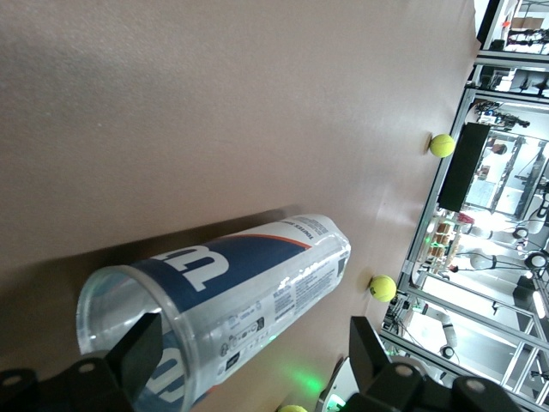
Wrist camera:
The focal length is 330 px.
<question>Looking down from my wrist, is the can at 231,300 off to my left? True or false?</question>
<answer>true</answer>
